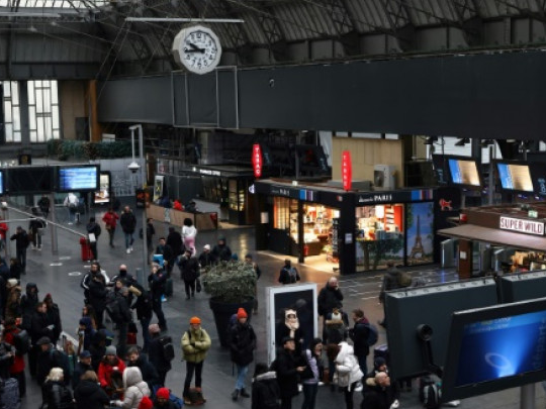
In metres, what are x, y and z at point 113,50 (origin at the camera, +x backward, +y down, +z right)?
(-56.79, -9.09, -9.41)

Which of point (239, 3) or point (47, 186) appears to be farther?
point (239, 3)

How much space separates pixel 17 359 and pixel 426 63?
1509cm

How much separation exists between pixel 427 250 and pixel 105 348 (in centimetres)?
1582

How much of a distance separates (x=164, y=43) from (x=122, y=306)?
34550 millimetres

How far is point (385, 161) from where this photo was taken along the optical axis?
30.1 meters

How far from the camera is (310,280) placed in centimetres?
2676

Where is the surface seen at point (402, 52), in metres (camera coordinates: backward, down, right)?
(-29.93, -4.82, 4.10)

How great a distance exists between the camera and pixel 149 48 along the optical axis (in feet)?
176

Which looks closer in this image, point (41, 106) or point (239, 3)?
point (239, 3)

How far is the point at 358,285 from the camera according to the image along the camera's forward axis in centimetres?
2599

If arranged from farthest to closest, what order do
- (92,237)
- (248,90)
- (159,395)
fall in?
(248,90) → (92,237) → (159,395)

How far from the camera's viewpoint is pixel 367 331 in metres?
15.8

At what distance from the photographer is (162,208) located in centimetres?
4094

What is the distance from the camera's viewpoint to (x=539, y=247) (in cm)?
1986

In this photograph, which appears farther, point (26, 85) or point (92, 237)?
point (26, 85)

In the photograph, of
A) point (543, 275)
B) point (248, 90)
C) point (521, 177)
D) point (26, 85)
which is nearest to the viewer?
point (543, 275)

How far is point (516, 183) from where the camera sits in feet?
76.6

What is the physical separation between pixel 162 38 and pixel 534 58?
3066cm

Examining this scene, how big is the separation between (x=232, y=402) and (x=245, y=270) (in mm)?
3567

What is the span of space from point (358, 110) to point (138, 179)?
19250mm

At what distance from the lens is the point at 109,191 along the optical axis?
42.0 metres

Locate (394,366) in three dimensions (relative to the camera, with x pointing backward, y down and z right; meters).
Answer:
(-7.54, 1.29, 0.97)
